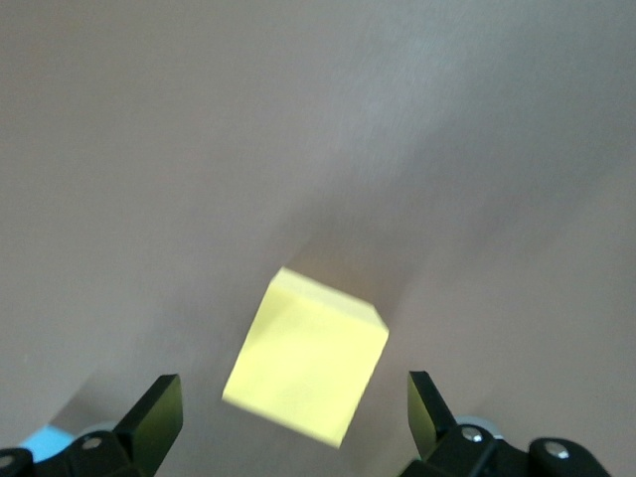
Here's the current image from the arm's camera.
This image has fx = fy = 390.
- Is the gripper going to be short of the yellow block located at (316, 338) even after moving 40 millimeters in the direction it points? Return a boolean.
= False
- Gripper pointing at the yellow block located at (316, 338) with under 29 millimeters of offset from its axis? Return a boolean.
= True
